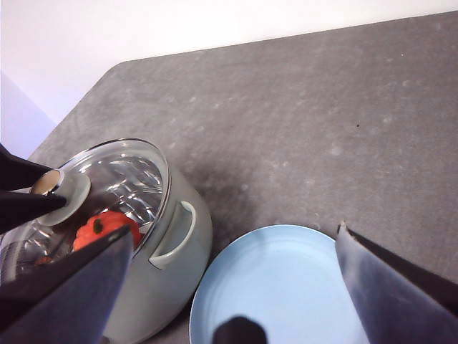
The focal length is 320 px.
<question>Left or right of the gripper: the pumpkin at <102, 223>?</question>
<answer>left</answer>
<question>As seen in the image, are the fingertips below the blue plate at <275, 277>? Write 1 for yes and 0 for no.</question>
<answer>0</answer>
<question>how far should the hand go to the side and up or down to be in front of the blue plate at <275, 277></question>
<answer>right: 50 millimetres and down: 187 millimetres</answer>
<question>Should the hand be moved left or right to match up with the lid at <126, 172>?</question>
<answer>left</answer>
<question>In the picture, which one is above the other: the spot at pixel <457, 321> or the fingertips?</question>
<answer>the fingertips</answer>
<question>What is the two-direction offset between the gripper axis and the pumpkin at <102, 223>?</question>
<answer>left: 165 millimetres and down: 137 millimetres</answer>
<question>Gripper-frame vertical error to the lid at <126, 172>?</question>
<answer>down: 98 millimetres</answer>
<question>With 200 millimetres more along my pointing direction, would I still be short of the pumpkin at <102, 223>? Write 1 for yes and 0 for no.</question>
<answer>1</answer>
